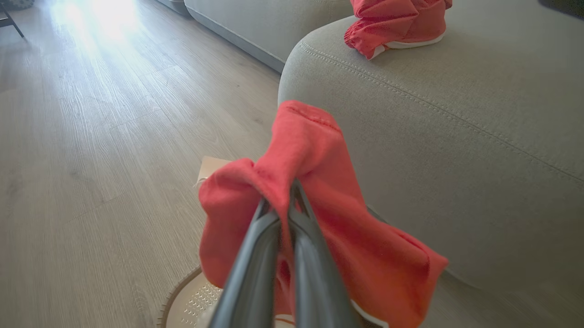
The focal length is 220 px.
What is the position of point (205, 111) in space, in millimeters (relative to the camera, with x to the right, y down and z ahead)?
(-313, -172, 829)

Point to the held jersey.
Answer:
[320,218]

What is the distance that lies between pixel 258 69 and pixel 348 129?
31.08 inches

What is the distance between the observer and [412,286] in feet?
0.345

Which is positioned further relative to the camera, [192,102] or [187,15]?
[187,15]

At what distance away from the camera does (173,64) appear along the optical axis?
3.532ft

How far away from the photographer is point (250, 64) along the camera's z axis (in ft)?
3.533

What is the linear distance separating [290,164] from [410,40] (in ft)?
1.124

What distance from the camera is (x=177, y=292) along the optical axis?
12.06 inches

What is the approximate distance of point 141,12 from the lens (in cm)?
165.4

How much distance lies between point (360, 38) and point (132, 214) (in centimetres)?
63.4

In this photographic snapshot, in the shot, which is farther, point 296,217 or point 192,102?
point 192,102

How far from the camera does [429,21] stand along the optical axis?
0.316 metres

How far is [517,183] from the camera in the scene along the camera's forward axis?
0.833 ft

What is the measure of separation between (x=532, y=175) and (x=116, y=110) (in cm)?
113.0

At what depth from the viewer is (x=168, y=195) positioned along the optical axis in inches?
23.15

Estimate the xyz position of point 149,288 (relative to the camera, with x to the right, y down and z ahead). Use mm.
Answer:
(-286, 267, 443)
